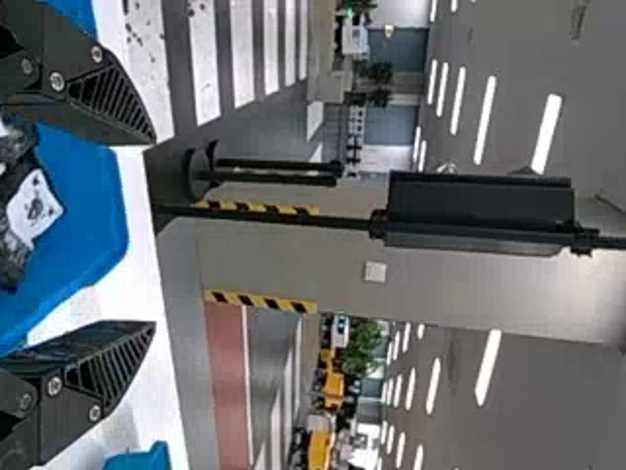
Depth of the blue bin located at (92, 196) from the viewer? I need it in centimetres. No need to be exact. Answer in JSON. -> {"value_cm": 43}
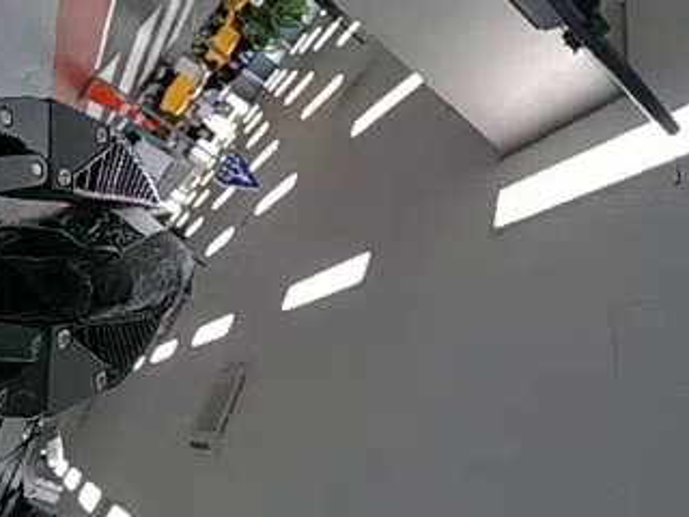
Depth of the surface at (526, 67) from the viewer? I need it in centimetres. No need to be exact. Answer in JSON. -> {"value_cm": 240}
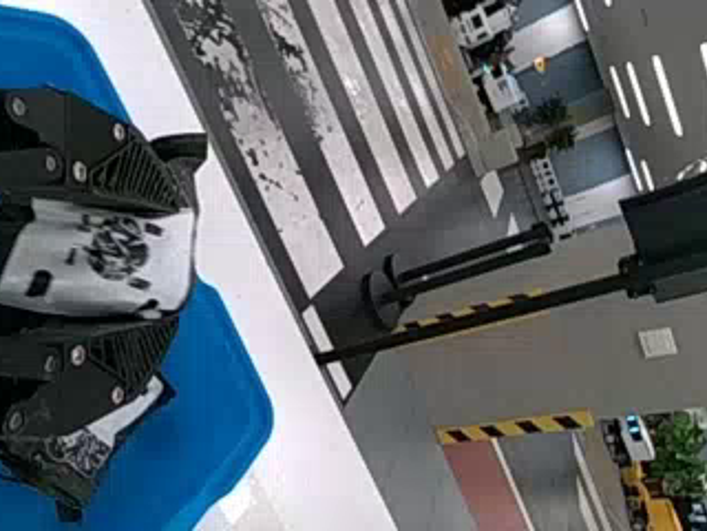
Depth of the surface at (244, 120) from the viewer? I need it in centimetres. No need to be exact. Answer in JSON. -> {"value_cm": 198}
